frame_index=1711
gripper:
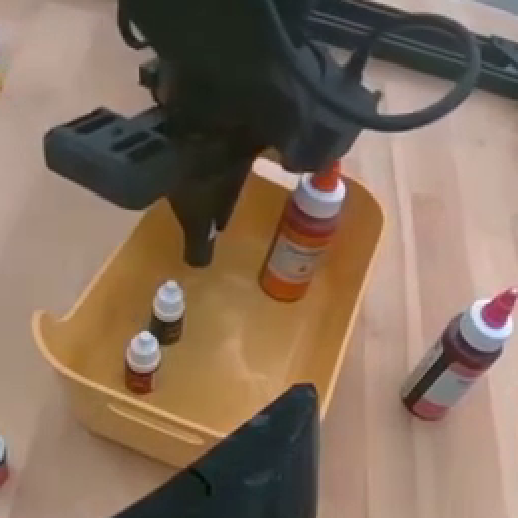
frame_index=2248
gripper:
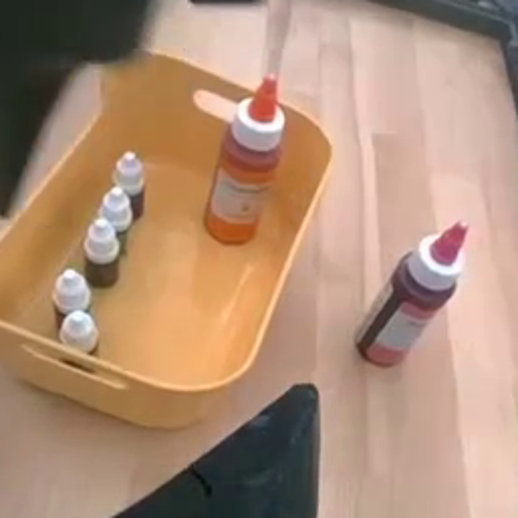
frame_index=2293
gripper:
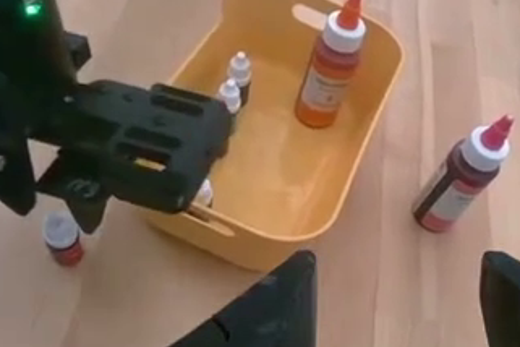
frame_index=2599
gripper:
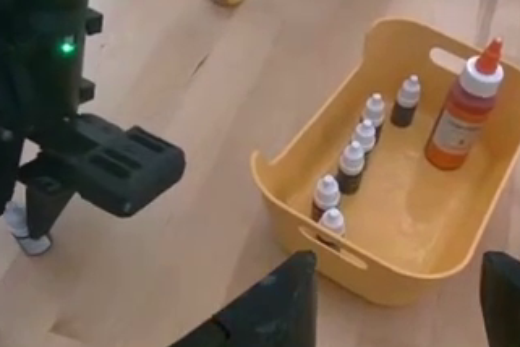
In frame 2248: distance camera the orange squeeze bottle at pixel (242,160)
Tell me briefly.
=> Close to 369 millimeters.
